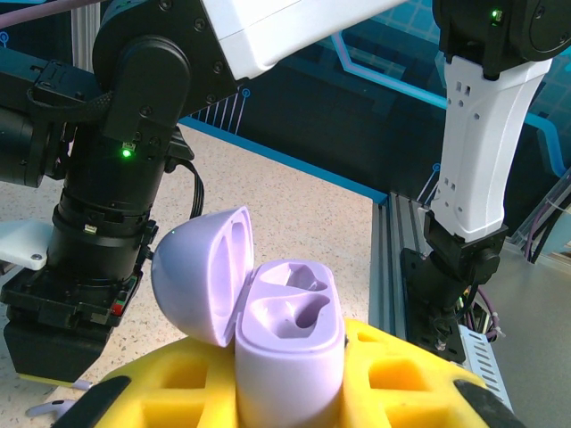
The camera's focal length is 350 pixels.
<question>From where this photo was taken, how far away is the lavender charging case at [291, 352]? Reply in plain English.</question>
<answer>Looking through the camera, the lavender charging case at [291, 352] is about 0.056 metres away.</answer>
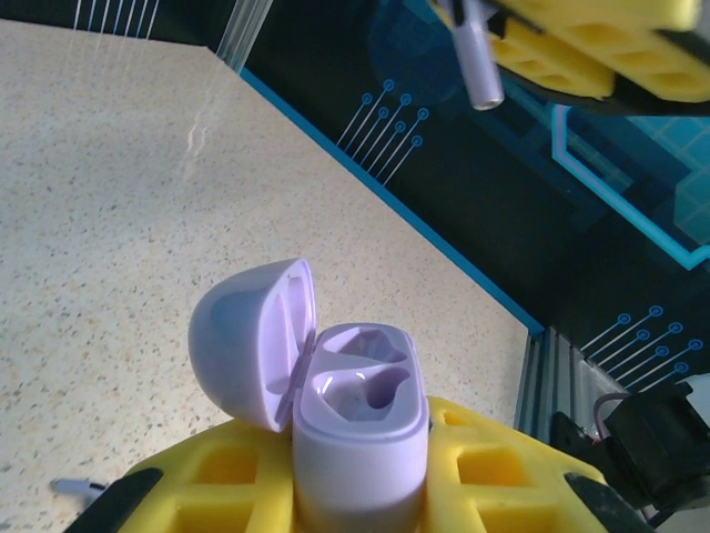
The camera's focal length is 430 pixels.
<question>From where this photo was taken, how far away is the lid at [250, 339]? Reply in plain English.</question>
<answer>Looking through the camera, the lid at [250, 339] is about 0.061 metres away.</answer>
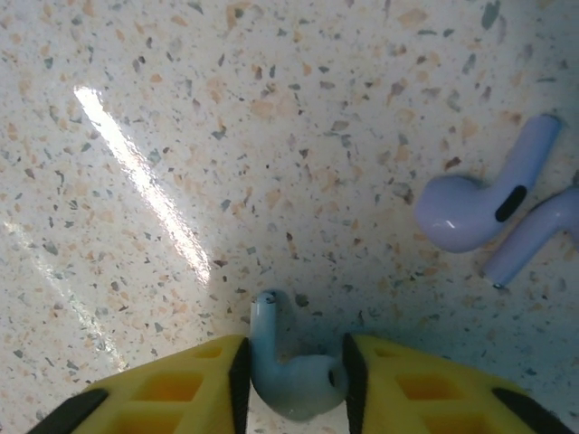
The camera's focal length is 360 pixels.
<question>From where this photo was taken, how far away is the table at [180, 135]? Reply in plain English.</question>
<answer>Looking through the camera, the table at [180, 135] is about 0.084 metres away.</answer>
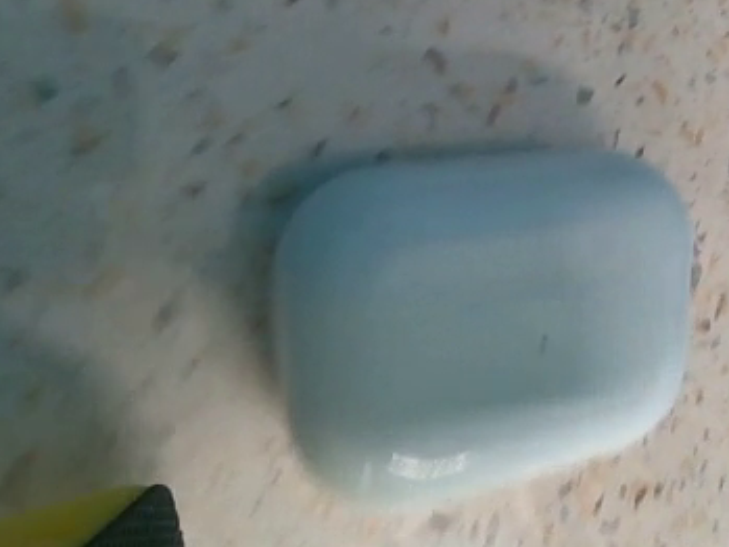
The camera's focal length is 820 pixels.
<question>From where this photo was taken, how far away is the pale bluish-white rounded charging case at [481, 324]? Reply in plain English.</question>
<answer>Looking through the camera, the pale bluish-white rounded charging case at [481, 324] is about 0.099 metres away.</answer>
